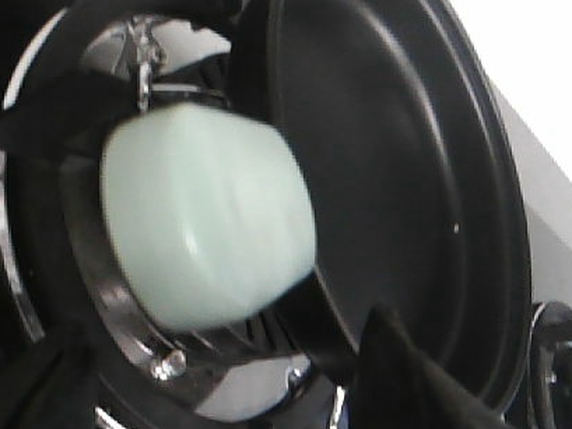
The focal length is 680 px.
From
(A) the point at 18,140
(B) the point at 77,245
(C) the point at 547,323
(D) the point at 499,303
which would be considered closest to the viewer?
(A) the point at 18,140

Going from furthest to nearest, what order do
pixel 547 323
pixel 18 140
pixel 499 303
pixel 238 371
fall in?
1. pixel 547 323
2. pixel 499 303
3. pixel 238 371
4. pixel 18 140

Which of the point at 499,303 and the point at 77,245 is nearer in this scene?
the point at 77,245

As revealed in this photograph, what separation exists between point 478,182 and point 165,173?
22.4 cm

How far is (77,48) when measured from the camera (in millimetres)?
210

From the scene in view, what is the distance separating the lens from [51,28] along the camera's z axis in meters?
0.21

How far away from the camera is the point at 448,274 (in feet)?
0.91

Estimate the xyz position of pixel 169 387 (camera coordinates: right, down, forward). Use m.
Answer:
(-0.036, 0.054, 0.213)

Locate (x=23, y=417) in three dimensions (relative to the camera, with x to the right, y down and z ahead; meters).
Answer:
(-0.033, 0.025, 0.083)

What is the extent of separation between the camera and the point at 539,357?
0.52 metres

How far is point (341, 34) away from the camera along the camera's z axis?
0.25m

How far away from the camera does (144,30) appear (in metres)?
0.24

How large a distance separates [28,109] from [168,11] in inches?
4.36

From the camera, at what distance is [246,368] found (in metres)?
0.24

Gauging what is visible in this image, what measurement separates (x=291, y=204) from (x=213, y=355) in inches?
4.81

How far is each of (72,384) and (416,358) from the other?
51mm

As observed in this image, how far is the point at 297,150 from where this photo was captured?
0.22m

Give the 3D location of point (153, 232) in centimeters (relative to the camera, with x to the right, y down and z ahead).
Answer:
(-1.6, 0.2, 8.3)

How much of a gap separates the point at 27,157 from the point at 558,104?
578mm

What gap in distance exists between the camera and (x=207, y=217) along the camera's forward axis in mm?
87

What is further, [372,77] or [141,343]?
[372,77]

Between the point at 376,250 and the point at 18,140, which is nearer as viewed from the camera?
the point at 18,140
